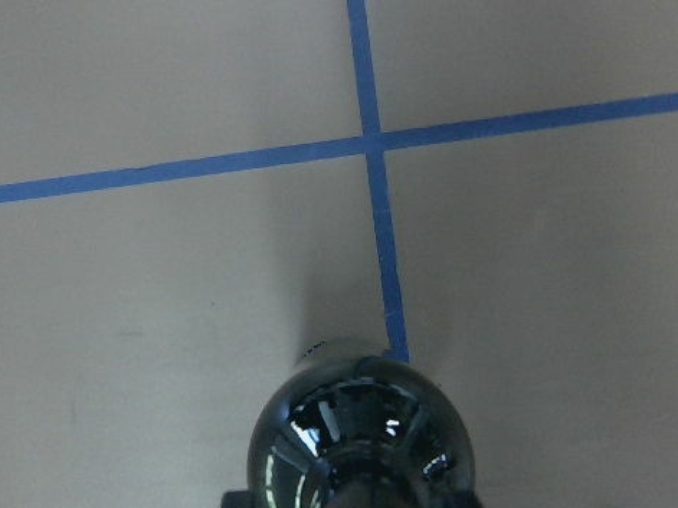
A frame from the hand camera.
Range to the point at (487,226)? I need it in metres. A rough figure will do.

0.36

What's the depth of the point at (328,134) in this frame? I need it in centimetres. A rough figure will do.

37

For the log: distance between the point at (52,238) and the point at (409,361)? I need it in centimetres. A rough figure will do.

21

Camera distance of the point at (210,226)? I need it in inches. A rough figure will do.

14

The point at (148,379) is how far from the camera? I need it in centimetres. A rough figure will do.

36

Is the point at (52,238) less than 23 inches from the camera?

Yes.

